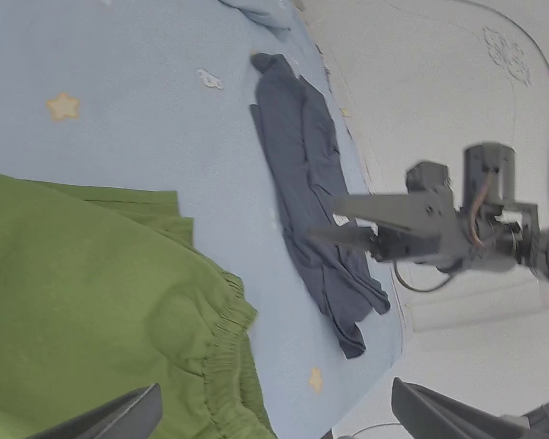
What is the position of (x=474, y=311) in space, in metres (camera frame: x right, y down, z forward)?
(0.517, 0.217, 0.505)

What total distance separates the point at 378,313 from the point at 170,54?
0.589 metres

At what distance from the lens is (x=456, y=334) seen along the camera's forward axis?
522 mm

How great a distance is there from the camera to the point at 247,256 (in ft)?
1.002

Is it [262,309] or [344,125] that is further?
[344,125]

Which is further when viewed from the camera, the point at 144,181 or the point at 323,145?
the point at 323,145

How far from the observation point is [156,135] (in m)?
0.274

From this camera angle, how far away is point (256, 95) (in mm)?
461

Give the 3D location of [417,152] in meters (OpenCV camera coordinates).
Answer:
(0.412, -0.207, 0.673)

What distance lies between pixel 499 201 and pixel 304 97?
0.481 m

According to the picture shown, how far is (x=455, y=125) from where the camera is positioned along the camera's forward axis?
60.0 centimetres

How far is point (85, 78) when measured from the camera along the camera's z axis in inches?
8.95

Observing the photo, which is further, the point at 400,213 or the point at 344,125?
the point at 344,125

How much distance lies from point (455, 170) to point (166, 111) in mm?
687

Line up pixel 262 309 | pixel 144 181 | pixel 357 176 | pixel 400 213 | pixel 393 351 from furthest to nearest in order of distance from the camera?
1. pixel 357 176
2. pixel 393 351
3. pixel 262 309
4. pixel 144 181
5. pixel 400 213

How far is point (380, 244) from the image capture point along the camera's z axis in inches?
7.92

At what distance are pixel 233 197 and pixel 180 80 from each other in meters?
0.191

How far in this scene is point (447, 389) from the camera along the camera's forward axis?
1.633 feet

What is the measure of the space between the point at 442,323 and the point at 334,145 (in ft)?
1.796

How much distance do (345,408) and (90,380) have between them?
37.4cm

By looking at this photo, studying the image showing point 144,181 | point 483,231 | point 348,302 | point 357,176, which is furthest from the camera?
point 357,176

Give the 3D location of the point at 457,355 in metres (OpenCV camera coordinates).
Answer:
(0.491, 0.342, 0.505)

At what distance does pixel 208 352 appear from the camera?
0.183 meters
